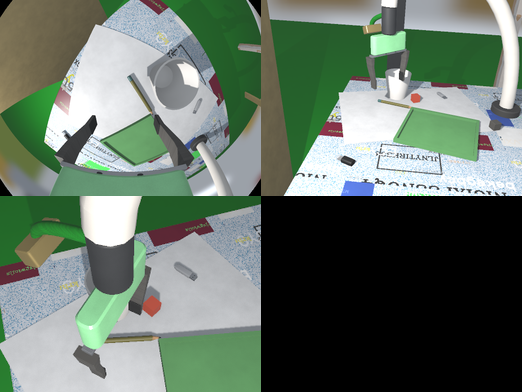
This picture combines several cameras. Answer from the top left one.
(1) What would it take, sideways and vertically, for the arm to point at the pen @ 140,94?
A: 3 cm to the right / 2 cm down
B: 3 cm to the left / 2 cm down
C: 3 cm to the right / 2 cm up
D: 3 cm to the left / 2 cm up
Solution: C
(2) With depth held fixed, what translation aligns the gripper with the cup @ 175,82?
A: 12 cm to the right / 5 cm up
B: 12 cm to the left / 5 cm up
C: 12 cm to the left / 5 cm down
D: 12 cm to the right / 5 cm down
Solution: A
(3) How far forward of the tool tip is the pen @ 140,94, along the tool axis?
A: 14 cm
B: 8 cm
Solution: B
(4) How far would the fingers have to move in a straight line to touch the plug @ 197,106?
A: 91 cm
B: 46 cm
C: 24 cm
D: 178 cm
Solution: C
(5) How far is the fingertip position from the tray @ 136,142?
A: 39 cm
B: 85 cm
C: 184 cm
D: 18 cm
Solution: D
